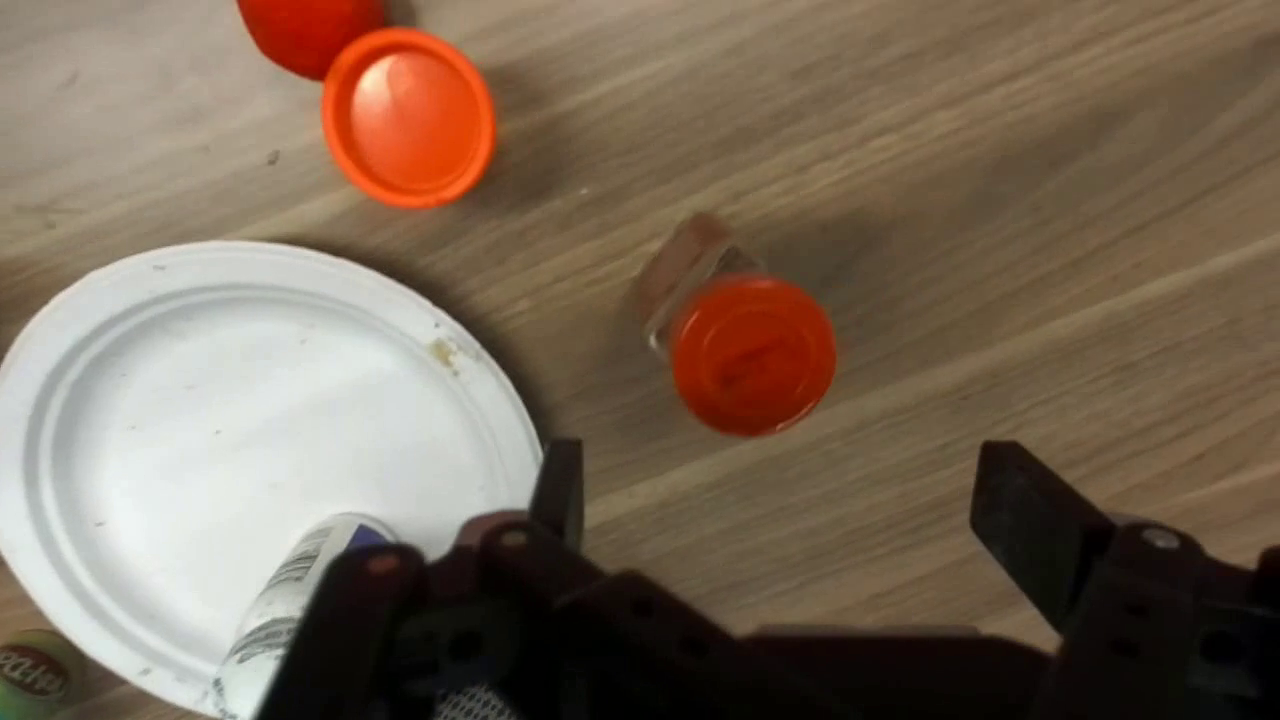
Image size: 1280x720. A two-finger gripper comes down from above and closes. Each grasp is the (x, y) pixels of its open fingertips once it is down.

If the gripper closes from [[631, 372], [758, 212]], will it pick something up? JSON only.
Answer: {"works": true}

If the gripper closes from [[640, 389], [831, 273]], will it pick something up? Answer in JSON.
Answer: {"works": true}

